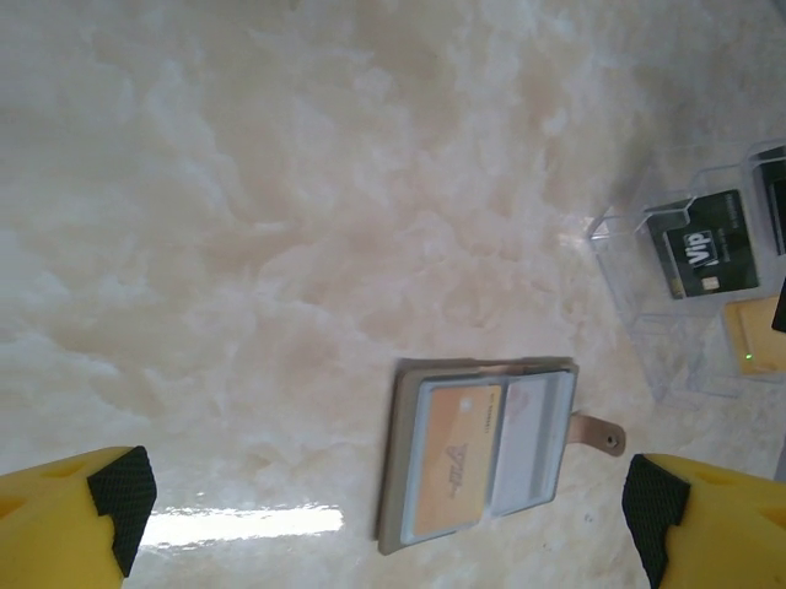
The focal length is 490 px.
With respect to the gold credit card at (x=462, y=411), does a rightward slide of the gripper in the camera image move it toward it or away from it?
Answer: toward it
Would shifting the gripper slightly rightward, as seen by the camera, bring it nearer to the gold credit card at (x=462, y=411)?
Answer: yes
